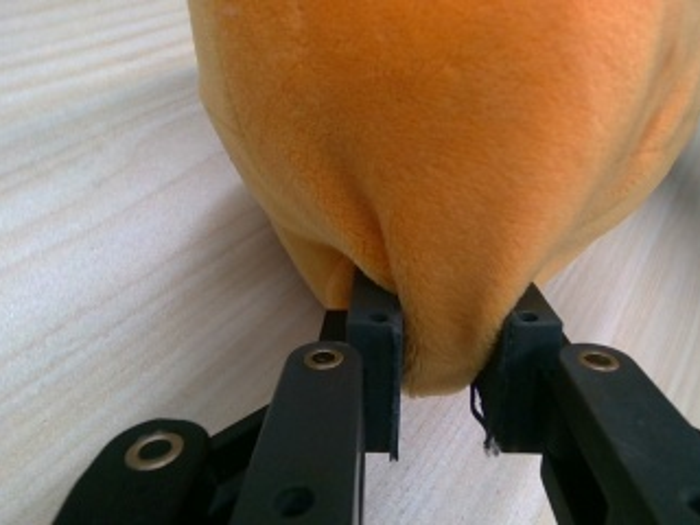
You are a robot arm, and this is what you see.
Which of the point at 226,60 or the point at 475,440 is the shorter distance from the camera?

point at 226,60

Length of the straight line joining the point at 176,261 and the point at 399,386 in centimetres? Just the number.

8.2

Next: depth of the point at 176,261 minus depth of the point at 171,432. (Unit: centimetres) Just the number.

7.2

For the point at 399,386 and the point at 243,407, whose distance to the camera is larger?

point at 243,407

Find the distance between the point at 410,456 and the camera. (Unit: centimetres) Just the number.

12.9

